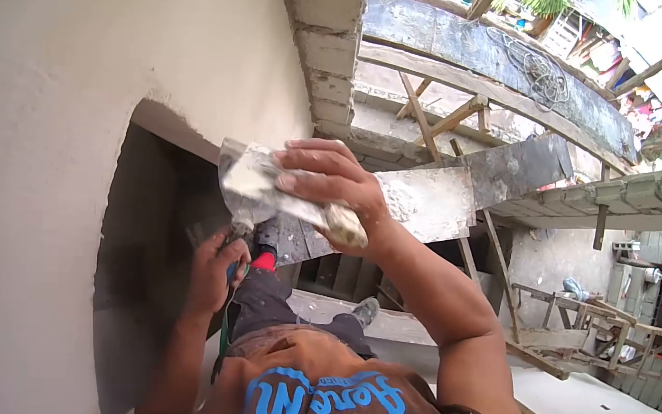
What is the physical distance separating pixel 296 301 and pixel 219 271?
103.4 centimetres

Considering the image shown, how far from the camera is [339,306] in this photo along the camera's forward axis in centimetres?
137.5

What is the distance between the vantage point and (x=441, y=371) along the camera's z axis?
1.028ft

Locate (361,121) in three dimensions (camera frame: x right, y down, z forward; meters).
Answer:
(0.284, -0.804, 2.654)

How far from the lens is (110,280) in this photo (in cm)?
136.8

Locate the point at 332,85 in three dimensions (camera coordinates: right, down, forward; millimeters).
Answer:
(6, -413, 933)

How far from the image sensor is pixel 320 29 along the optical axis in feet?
2.062

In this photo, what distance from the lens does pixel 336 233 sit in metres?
0.211

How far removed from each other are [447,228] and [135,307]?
6.716 ft

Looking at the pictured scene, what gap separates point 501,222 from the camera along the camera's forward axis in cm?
242.3

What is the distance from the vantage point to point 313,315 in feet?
4.626

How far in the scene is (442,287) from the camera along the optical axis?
0.326m

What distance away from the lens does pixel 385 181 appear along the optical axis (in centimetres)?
141.0

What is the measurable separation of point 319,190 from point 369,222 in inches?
2.56

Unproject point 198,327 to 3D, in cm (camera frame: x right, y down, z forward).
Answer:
(-19.6, 18.0, 37.6)
